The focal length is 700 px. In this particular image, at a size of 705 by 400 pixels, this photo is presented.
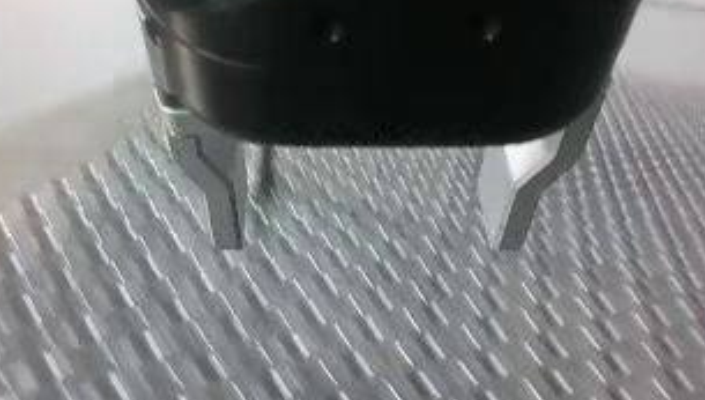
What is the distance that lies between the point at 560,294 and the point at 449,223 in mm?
63

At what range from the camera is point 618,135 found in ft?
1.626

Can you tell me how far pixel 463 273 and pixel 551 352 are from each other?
0.050 meters

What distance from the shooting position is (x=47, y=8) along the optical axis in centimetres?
133.8

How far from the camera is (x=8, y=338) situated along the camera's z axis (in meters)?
0.198

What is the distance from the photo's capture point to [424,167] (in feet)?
1.243

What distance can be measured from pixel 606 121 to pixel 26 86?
124.8 centimetres

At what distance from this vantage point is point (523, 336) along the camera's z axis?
9.63 inches

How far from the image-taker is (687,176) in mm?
434

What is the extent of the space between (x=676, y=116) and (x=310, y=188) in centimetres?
36.7

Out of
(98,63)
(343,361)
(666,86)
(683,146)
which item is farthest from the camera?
(98,63)

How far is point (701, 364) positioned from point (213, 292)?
0.550 feet

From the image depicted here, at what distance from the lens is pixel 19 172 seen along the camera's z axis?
295 mm

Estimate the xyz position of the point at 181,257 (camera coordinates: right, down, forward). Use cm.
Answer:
(-6.3, 2.1, 25.4)

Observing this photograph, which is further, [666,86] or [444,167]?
[666,86]

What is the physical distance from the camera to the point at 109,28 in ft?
4.341

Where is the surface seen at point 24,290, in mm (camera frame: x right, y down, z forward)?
(-105, 29, 220)

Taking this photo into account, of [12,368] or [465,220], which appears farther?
[465,220]

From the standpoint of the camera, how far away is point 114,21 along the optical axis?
1.316 m

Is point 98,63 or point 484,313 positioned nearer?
point 484,313

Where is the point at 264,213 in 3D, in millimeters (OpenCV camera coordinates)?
(-38, 6, 298)

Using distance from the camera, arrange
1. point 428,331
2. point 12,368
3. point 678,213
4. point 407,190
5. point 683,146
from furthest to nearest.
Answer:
point 683,146 → point 678,213 → point 407,190 → point 428,331 → point 12,368

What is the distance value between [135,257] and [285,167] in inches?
4.53
